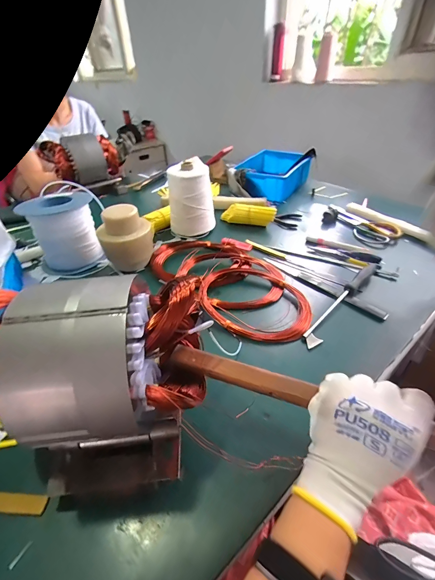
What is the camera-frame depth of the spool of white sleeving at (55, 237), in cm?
63.0
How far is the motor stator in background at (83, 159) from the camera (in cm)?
99.2
